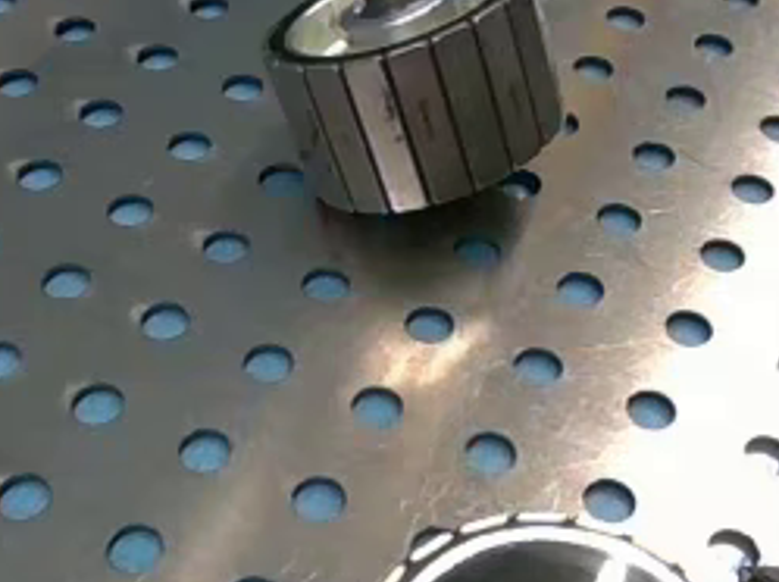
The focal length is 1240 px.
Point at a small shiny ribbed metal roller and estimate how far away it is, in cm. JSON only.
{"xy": [411, 70], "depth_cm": 14.7}
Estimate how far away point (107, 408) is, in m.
0.153
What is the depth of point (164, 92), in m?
0.187
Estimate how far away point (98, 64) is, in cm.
19.1
